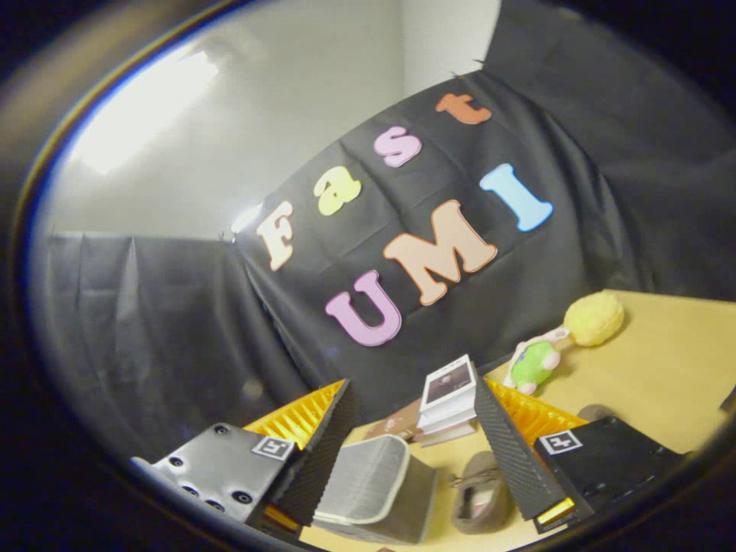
Would the yellow fluffy ball be more than 0.24 metres from the camera in this shot? Format: JSON -> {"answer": true}
Give me the depth of point [230, 225]. In metres, please. Format: JSON -> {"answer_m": 1.458}
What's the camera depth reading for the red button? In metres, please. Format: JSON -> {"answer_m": null}
